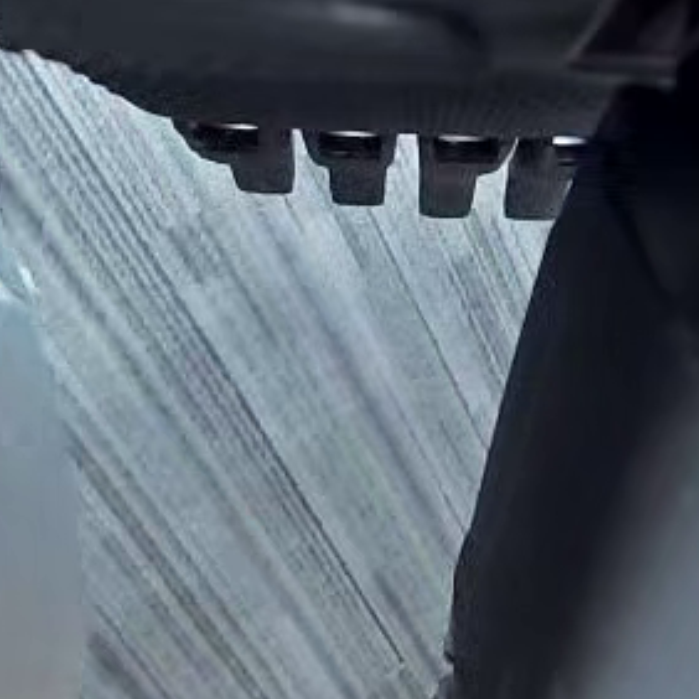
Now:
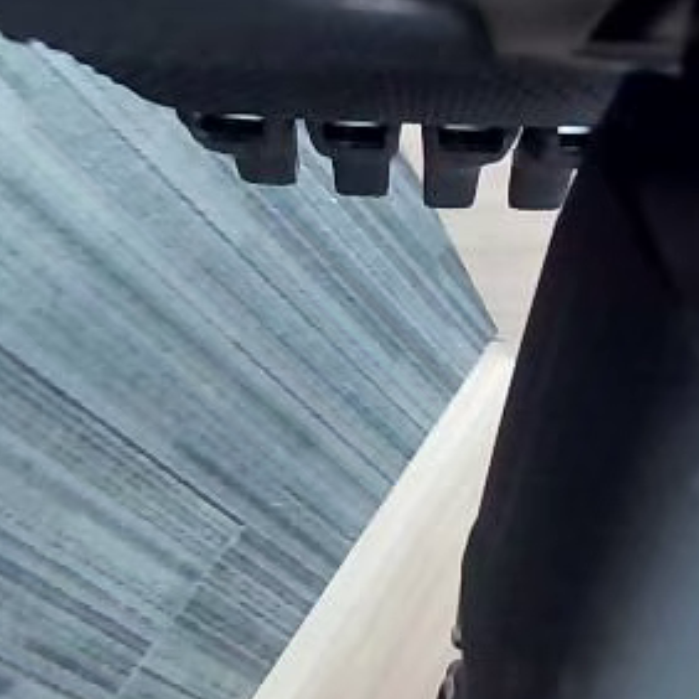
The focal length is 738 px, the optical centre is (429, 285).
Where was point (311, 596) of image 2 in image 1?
out of view
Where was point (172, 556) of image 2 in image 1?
[342, 674]
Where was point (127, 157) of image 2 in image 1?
[417, 326]
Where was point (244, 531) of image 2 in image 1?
[400, 669]
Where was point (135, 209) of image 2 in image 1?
[409, 369]
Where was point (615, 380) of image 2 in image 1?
on the gripper
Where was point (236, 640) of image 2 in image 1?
out of view
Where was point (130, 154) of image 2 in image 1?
[420, 324]
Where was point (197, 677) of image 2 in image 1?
out of view
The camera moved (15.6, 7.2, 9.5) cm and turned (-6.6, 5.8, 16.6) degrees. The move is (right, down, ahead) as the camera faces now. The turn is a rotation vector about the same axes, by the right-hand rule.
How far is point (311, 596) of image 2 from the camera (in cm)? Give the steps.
In image 1: out of view, so can't triangulate
Depth by eye ≈ 68.9 cm
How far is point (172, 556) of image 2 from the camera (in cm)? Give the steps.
In image 1: (342, 674)
Lens distortion: small
Without the rotation = (342, 674) rotated by (6.6, -5.8, -16.6) degrees = (372, 594)
Disparity in x = 372 - 172 = 200 px
Pixels from centre = 372 - 429 = -57 px
Depth = (focal length × move right - pixels from centre × move ahead) / disparity = (738 × 15.6 - (-57) × 9.5) / 200 = (11512.8 - (-541.5)) / 200 = 12054.3 / 200 = 60.3 cm
